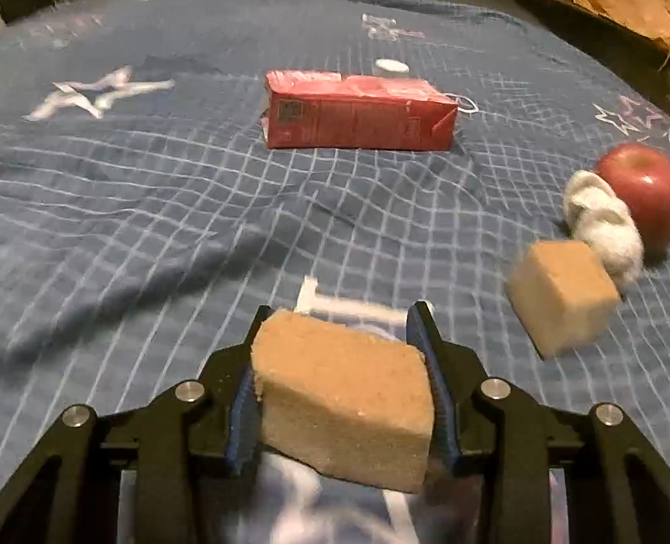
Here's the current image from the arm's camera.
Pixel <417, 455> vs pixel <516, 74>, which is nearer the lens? Pixel <417, 455>
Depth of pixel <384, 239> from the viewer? 19.2 cm
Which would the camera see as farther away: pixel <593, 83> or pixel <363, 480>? Pixel <593, 83>
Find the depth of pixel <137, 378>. 12.5 cm
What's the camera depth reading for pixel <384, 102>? 23.5 cm
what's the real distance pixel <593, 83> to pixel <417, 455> 63.1 cm
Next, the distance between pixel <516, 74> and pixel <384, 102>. 31.3 cm
